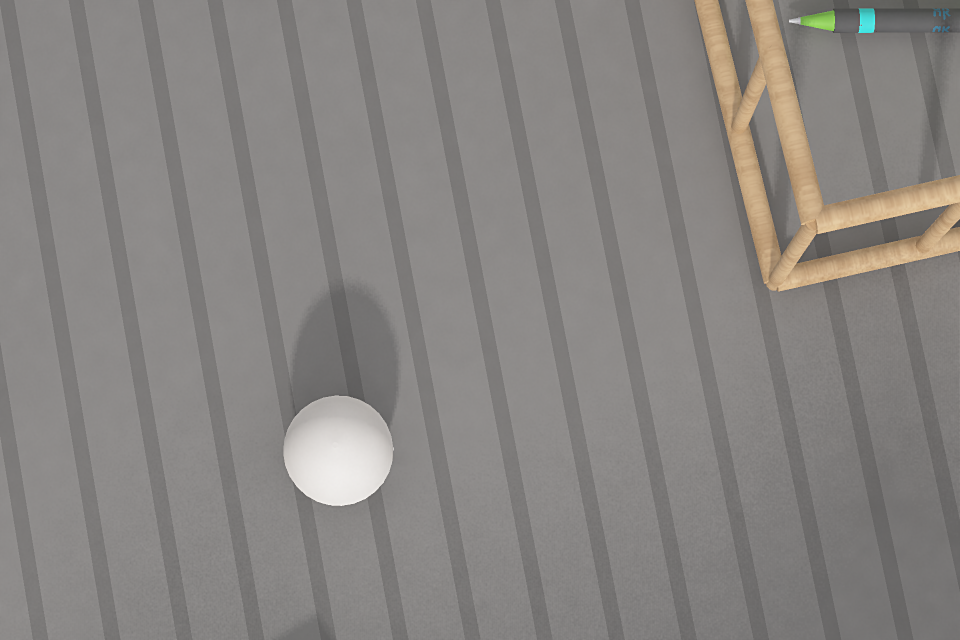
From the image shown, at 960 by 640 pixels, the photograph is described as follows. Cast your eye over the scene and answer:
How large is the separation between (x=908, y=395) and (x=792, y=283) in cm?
5.3

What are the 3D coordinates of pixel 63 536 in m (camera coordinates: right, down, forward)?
(-0.135, 0.070, 0.843)

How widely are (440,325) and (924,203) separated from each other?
18.1cm

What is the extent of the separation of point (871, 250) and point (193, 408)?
0.227 m

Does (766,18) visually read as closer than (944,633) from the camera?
Yes

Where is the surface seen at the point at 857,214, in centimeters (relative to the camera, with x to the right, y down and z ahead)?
(10.8, -3.0, 74.3)

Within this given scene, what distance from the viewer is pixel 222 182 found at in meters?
0.860

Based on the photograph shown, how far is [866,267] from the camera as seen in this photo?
84.7cm

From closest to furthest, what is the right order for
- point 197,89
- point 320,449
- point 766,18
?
point 766,18 → point 320,449 → point 197,89

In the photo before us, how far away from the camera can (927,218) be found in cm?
85.7

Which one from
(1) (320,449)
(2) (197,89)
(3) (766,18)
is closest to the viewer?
(3) (766,18)

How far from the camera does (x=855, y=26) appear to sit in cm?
86.0

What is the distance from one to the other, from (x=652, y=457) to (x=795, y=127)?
14.5 cm

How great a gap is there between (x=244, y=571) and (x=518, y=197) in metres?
0.152

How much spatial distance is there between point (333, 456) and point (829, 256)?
0.577 ft

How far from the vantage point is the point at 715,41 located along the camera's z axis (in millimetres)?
857

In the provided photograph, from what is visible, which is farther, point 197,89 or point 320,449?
point 197,89

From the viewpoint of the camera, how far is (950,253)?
0.855 meters

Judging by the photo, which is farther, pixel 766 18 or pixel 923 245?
pixel 923 245

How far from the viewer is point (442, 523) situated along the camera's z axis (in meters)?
0.843

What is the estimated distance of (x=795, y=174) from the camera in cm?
74.5

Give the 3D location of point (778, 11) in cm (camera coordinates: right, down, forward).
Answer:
(10.0, -10.3, 86.8)

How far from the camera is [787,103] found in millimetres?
748
